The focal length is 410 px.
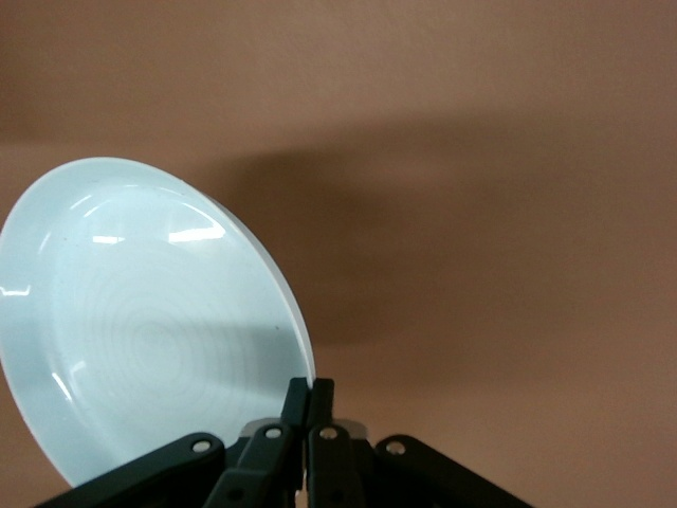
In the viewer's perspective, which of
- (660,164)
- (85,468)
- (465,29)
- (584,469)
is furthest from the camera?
(584,469)

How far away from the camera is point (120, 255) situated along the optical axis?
190mm

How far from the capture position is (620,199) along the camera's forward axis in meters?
0.35

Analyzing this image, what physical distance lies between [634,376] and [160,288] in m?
0.46

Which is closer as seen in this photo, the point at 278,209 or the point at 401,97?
the point at 401,97

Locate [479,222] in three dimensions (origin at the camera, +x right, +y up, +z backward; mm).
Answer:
(126, 30, -372)

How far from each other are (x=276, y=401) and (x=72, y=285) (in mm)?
118

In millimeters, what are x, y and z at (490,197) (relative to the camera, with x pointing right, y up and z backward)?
(132, 52, -362)

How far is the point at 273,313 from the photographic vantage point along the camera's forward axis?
0.17 meters

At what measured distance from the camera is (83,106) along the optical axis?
361mm

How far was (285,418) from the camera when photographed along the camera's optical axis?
0.13 meters

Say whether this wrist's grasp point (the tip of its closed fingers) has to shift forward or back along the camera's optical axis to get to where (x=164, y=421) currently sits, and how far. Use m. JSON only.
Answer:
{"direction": "forward", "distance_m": 0.044}

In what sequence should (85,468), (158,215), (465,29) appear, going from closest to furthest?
1. (158,215)
2. (85,468)
3. (465,29)

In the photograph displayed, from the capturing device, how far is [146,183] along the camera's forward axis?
172 millimetres

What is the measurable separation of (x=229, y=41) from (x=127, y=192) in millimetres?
212

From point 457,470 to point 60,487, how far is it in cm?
65.5

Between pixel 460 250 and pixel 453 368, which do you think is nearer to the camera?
pixel 460 250

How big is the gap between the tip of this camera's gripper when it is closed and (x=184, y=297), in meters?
0.08

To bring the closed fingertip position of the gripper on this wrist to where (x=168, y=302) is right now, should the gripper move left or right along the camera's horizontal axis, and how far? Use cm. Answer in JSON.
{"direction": "left", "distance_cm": 7.0}

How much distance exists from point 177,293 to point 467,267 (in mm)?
280

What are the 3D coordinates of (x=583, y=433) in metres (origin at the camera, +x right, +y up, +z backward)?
(0.271, -0.199, -0.453)

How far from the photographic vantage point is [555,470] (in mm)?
476

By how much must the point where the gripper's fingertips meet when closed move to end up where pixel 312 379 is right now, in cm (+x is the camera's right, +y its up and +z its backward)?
(0.0, 1.3, 1.0)

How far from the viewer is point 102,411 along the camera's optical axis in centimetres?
21.5

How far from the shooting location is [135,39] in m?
0.34

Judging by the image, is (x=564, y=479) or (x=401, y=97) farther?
(x=564, y=479)

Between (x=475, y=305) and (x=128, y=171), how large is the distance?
0.33 m
